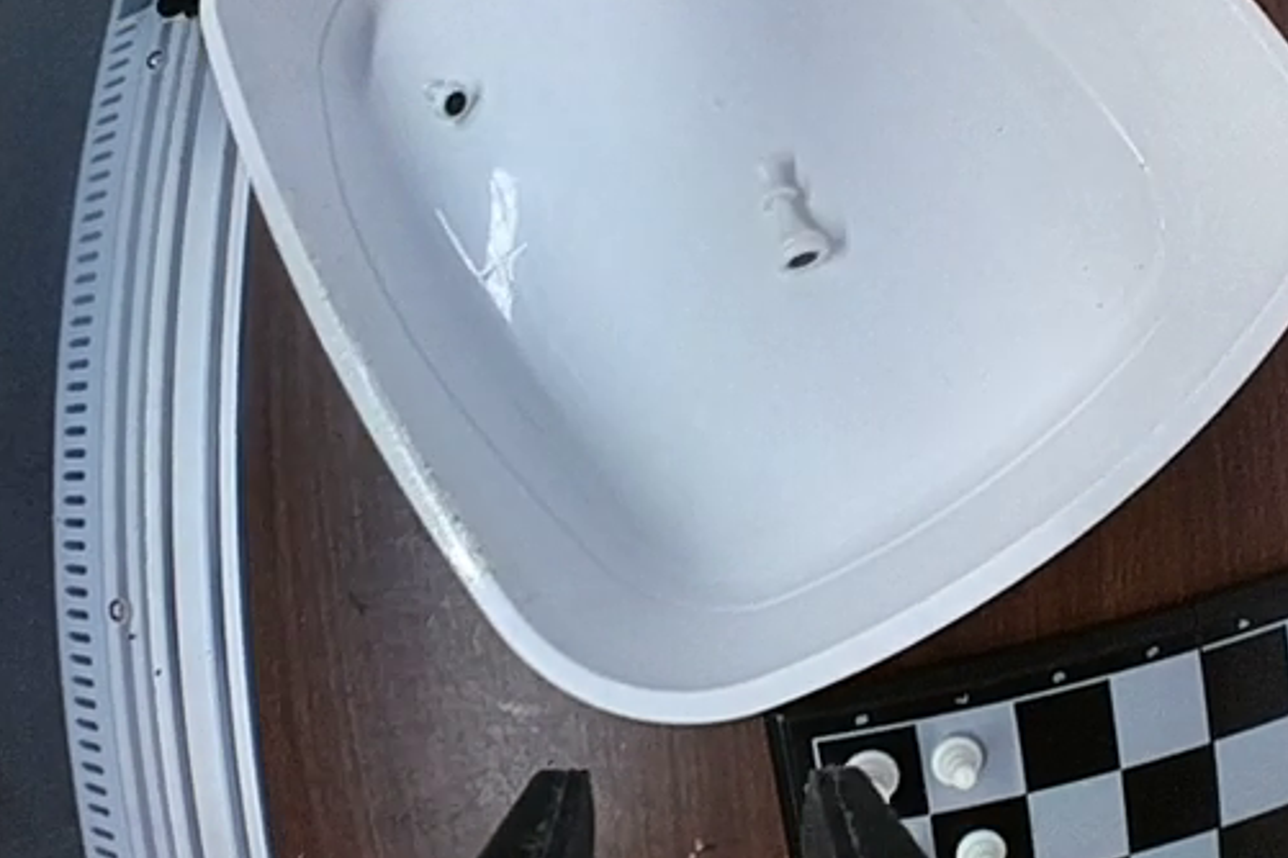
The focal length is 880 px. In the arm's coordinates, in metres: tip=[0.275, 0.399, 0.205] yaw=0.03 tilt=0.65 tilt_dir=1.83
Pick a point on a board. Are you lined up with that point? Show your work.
Board: at (1212, 777)
Spot straight below the gripper: (780, 669)
Offset right in the image ≈ 0.136 m
Offset up in the image ≈ -0.058 m
Image right, in the arm's axes = (cos(yaw), sin(yaw)) = (cos(0.03), sin(0.03)) = (1.000, 0.030)
Image up, in the arm's axes = (-sin(yaw), cos(yaw)) = (-0.030, 1.000)
Move = offset right × image right + offset up × image up = 0.136 × (1.000, 0.030) + (-0.058) × (-0.030, 1.000) = (0.138, -0.054) m
Goal = tip + move = (0.275, 0.399) + (0.138, -0.054) = (0.413, 0.345) m
Length of the move = √(0.138² + (-0.054)²) = 0.148 m
Lined up (within 0.02 m)? 0.148 ≥ 0.02, so no
